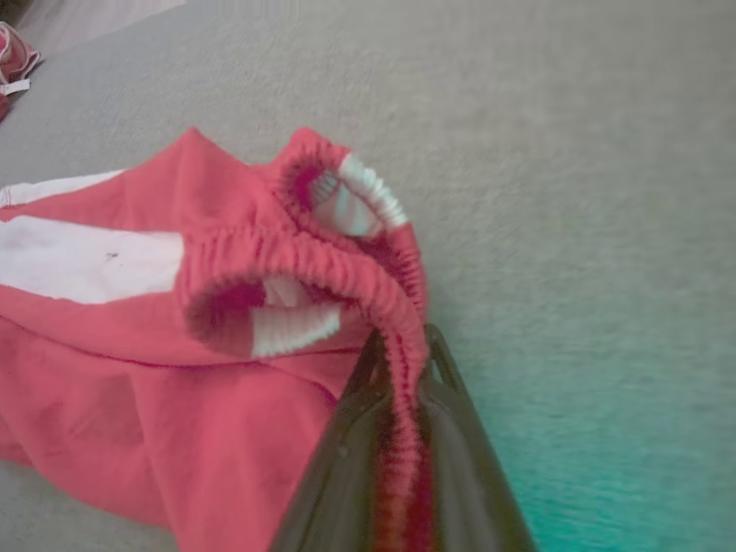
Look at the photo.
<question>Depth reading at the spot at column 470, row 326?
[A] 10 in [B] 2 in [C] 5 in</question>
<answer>[C] 5 in</answer>
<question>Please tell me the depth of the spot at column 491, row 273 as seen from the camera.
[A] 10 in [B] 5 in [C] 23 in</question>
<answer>[B] 5 in</answer>
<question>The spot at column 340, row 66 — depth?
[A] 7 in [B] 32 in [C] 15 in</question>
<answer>[A] 7 in</answer>
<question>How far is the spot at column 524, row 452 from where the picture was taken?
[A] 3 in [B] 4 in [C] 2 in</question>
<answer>[B] 4 in</answer>
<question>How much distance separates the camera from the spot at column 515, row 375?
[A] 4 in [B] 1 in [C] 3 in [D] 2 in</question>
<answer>[A] 4 in</answer>
